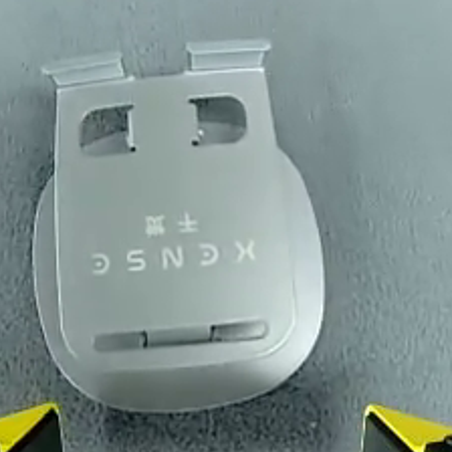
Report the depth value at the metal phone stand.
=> 0.103 meters.
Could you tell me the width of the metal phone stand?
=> 0.083 meters.
